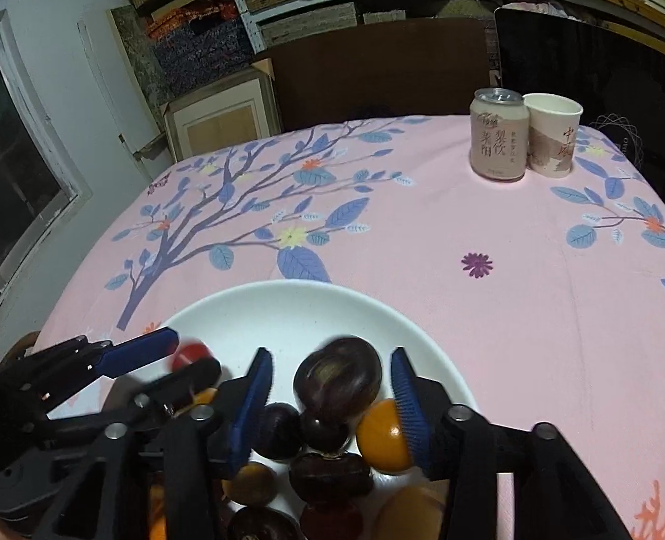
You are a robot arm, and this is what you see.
Input: What distance separates point <276, 36> from the camera? Roughly is fine.
Output: I'd estimate 38in.
Input: How far is point <368, 202> from me, looking through this camera? Roughly is fine.
Output: Approximately 12in.
Input: Could you tell me how far apart point <498, 195> and point <509, 272> really are? Roughly is fine.
Output: They're about 4in apart.
Input: What is the distance between the camera and point <498, 195>? Roughly is fine.
Output: Roughly 11in from the viewpoint.
